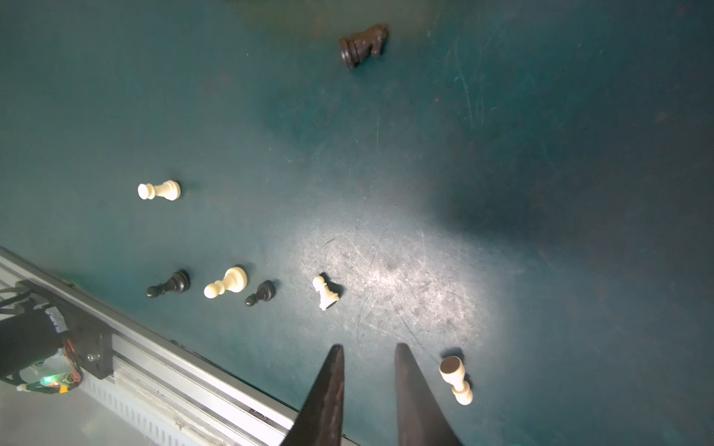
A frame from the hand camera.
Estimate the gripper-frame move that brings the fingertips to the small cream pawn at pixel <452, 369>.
Right 61 millimeters, down 72 millimeters, forward 48 millimeters
